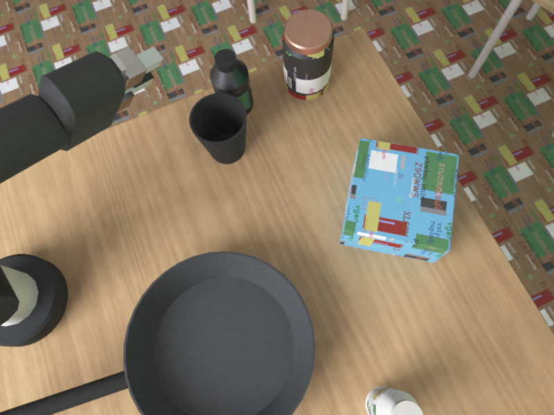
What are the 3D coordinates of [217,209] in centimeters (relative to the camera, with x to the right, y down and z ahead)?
(-8.7, 0.4, 67.0)

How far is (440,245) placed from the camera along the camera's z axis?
56.4 centimetres

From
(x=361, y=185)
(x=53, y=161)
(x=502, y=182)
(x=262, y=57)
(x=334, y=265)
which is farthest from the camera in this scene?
(x=262, y=57)

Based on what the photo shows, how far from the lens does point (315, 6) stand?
1.922 metres

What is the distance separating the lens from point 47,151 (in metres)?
0.361

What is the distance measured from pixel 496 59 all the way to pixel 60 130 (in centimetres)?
184.9

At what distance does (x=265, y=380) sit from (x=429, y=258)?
271 mm

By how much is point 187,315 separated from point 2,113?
0.363 meters

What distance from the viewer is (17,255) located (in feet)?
2.053

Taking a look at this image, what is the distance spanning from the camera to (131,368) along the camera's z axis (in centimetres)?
56.7

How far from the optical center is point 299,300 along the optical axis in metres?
0.581

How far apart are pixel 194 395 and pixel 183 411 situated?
0.023m

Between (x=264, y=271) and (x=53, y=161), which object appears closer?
(x=264, y=271)

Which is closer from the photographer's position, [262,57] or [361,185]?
[361,185]

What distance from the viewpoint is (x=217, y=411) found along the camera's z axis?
57.8cm

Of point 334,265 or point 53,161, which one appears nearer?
point 334,265

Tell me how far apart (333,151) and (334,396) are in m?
0.347

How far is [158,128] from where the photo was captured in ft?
2.360

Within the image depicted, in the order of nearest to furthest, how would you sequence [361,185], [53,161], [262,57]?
[361,185] → [53,161] → [262,57]

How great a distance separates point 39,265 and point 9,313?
4.05 inches

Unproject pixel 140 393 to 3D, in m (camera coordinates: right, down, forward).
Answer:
(-0.168, 0.229, 0.559)

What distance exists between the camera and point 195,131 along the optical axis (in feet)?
2.049

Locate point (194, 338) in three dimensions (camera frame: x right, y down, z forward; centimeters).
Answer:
(-11.0, 17.6, 60.8)
